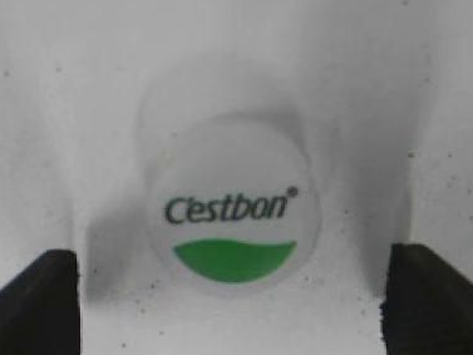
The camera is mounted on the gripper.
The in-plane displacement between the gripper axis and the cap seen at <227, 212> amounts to 0.1 centimetres left and 2.6 centimetres up.
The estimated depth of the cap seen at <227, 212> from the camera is 9.8 centimetres.
